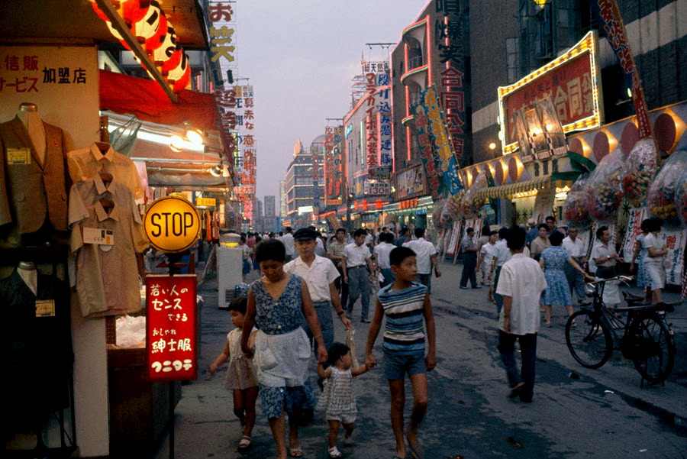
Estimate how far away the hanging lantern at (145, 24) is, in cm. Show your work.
Opposite edges: (157, 4), (135, 36)
Physical span ≈ 29.1 cm
Apparent span = sqrt((157 - 135)^2 + (36 - 4)^2) = 39 px
Focal length ≈ 620 px
Distance = focal length * physical span / apparent span = 620 * 29.1 / 39 = 462.6 cm
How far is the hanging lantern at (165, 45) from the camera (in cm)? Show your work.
Opposite edges: (174, 29), (154, 61)
Physical span ≈ 31.5 cm
Apparent span = sqrt((174 - 154)^2 + (61 - 29)^2) = 38 px
Distance = focal length * physical span / apparent span = 620 * 31.5 / 38 = 513.9 cm
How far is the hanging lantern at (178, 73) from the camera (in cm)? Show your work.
Opposite edges: (183, 53), (183, 89)
Physical span ≈ 34.3 cm
Apparent span = 89 - 53 = 36 px
Distance = focal length * physical span / apparent span = 620 * 34.3 / 36 = 590.7 cm
